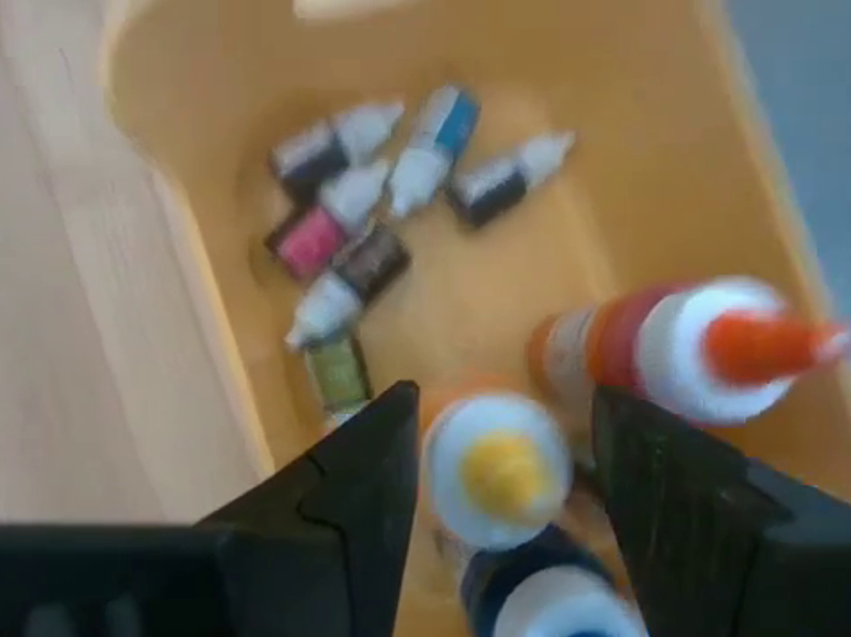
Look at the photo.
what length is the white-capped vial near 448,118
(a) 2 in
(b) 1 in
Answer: a
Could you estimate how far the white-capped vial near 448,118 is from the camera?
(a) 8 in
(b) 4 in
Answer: a
